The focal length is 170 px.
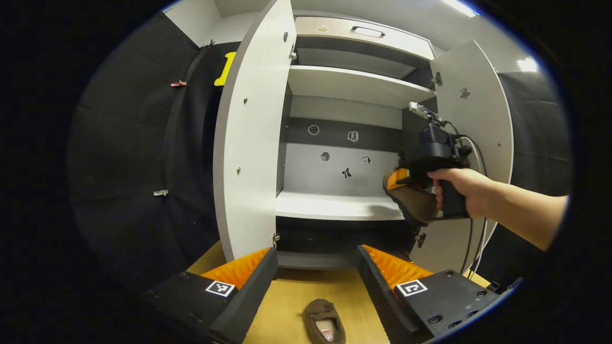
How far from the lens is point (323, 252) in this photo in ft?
1.674

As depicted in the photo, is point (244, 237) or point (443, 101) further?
point (443, 101)

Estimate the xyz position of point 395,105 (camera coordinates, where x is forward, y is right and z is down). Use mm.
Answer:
(607, 384, -328)

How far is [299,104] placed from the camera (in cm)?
67.1

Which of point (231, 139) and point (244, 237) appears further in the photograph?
point (244, 237)

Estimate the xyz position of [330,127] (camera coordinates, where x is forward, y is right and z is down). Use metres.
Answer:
(0.683, 0.103, -0.211)

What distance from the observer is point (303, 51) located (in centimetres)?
49.1

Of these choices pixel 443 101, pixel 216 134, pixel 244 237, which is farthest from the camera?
pixel 443 101

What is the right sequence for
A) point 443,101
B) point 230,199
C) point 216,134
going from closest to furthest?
point 216,134
point 230,199
point 443,101

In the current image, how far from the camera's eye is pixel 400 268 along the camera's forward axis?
3.38 inches

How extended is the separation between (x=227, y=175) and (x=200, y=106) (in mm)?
909

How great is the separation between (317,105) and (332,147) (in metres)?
0.222

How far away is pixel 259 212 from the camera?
303 millimetres

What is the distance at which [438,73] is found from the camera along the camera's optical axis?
1.043 feet

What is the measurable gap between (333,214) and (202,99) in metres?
0.971

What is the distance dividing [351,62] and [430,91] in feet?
1.156

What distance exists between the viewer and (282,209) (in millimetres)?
448

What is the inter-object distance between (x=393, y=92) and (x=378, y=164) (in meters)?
0.357

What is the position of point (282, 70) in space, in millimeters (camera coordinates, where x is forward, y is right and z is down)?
(334, -60, -275)

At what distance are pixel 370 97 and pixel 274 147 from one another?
46.2 cm

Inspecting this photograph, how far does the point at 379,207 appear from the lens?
502 mm

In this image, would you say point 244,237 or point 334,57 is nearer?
point 244,237

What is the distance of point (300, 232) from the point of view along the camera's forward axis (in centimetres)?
64.6
